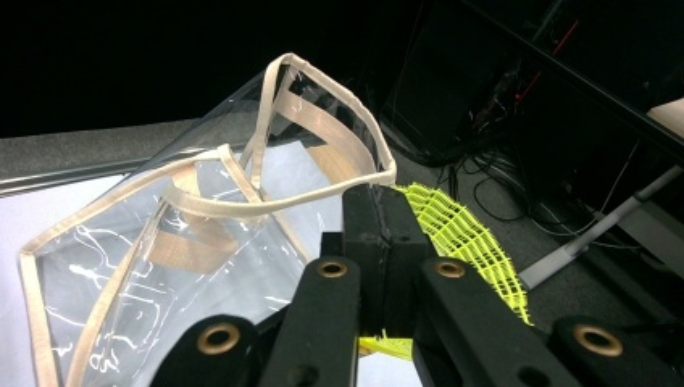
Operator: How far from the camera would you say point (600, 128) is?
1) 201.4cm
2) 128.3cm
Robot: 2)
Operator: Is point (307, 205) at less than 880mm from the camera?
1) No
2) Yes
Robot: 2)
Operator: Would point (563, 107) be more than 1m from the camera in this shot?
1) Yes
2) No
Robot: 1)
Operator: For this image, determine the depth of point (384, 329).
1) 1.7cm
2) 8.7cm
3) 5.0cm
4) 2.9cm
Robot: 2)
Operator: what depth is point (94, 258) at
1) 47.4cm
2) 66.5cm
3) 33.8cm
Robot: 3)
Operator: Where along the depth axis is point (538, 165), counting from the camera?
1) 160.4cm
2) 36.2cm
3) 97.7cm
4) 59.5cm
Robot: 1)
